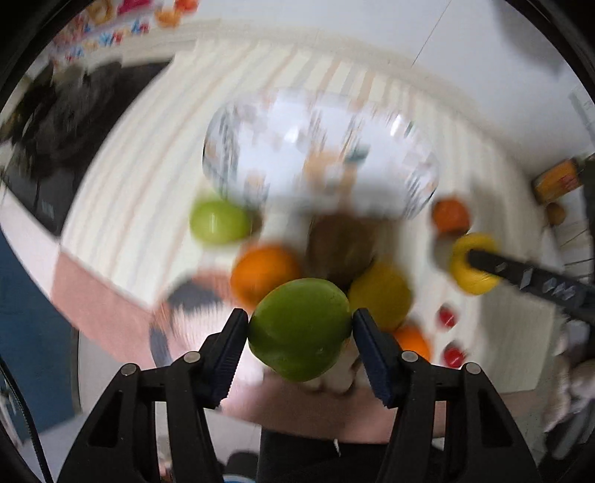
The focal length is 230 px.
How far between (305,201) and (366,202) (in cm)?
6.6

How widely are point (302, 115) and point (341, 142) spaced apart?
62mm

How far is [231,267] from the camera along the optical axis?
0.749 feet

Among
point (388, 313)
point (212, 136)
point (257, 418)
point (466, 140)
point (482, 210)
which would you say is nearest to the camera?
point (388, 313)

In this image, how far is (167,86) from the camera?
0.860ft

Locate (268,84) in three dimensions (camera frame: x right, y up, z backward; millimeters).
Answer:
(-48, 257, -276)

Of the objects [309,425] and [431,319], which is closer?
[309,425]

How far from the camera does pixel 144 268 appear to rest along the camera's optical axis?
0.712ft

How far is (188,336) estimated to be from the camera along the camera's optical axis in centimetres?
21.1

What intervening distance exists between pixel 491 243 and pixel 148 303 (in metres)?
0.35

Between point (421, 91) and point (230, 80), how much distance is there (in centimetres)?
33.8

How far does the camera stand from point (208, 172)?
212mm

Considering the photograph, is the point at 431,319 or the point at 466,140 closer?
the point at 431,319

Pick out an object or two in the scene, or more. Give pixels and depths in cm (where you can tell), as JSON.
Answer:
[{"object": "patterned white plate", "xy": [319, 156], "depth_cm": 25.2}, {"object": "brown fruit", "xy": [340, 245], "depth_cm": 18.6}, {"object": "green apple", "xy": [299, 328], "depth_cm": 9.2}, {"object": "orange box", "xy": [558, 178]}]

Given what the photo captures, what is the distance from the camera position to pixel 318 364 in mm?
93

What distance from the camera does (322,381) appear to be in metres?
0.22

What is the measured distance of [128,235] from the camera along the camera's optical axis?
220 mm

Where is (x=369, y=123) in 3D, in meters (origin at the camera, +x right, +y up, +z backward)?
(0.094, 0.174, -0.262)
